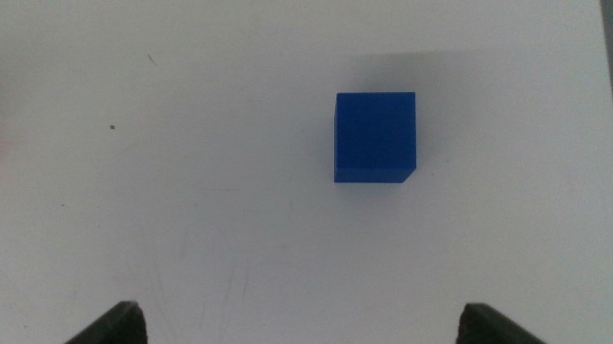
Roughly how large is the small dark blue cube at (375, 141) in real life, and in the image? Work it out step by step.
Real size ≈ 5.7 cm
Edge pixels: (375, 92), (375, 181)
Size in pixels = 181 - 92 = 89 px
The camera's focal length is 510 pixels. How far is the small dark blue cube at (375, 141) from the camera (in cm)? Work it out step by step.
Depth = focal length · real size / size in pixels = 510 · 5.7 / 89 = 32.7 cm
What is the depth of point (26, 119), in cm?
38.7
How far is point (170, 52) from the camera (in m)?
0.38
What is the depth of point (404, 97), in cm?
31.1
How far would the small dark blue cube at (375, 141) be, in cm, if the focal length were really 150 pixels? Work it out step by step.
Depth = focal length · real size / size in pixels = 150 · 5.7 / 89 = 9.6 cm
